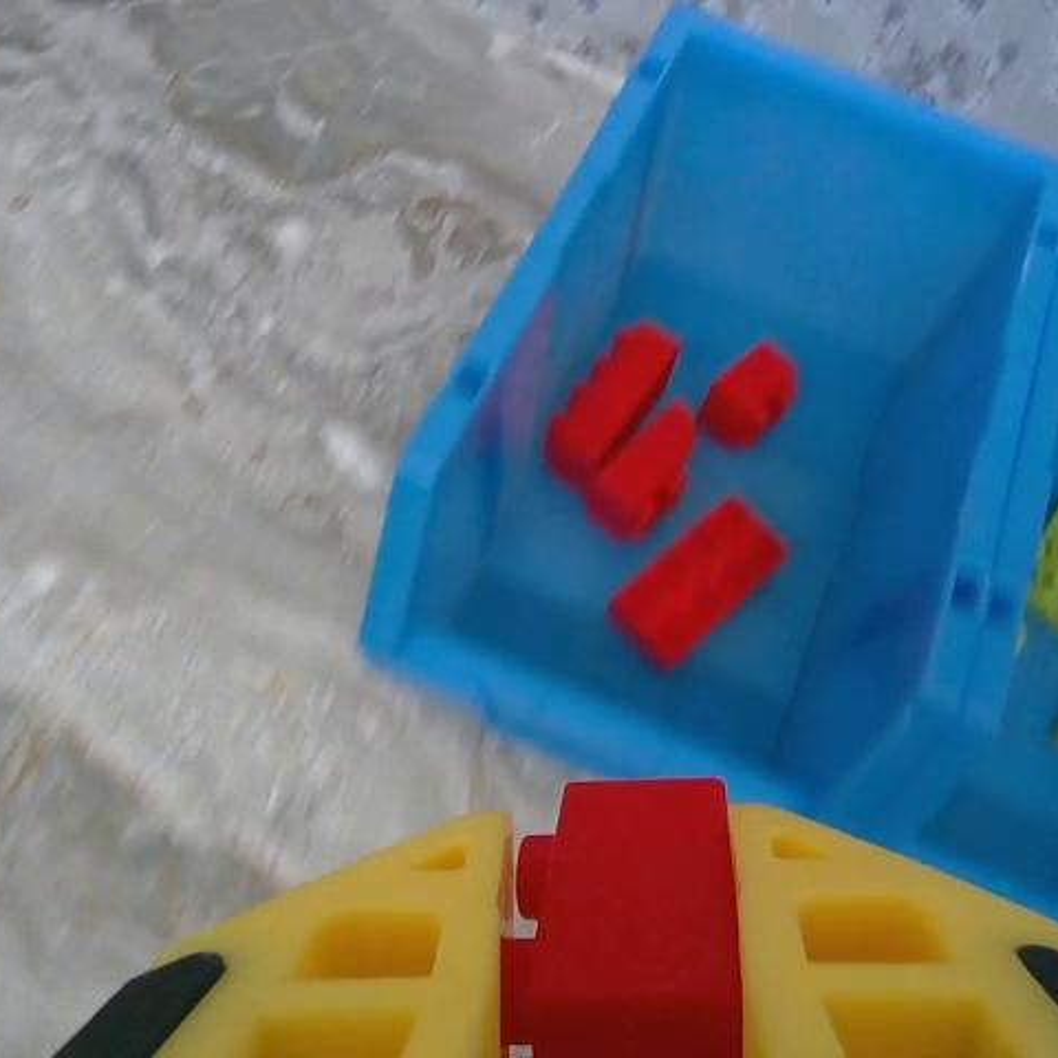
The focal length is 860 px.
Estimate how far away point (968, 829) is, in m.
0.31
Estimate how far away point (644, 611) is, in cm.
30.1
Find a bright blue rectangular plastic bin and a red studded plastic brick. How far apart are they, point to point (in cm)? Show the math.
Bright blue rectangular plastic bin: at (450, 530), depth: about 25.2 cm
Red studded plastic brick: at (627, 882), depth: about 7.3 cm
Gap in the image plane: about 5.6 cm
Depth gap = 25.2 - 7.3 = 17.9 cm
Total distance = sqrt(gap in the image plane^2 + depth gap^2) = sqrt(5.6^2 + 17.9^2) = 18.8 cm
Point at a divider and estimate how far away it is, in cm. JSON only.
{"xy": [1008, 441], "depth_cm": 24.2}
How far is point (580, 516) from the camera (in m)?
0.34
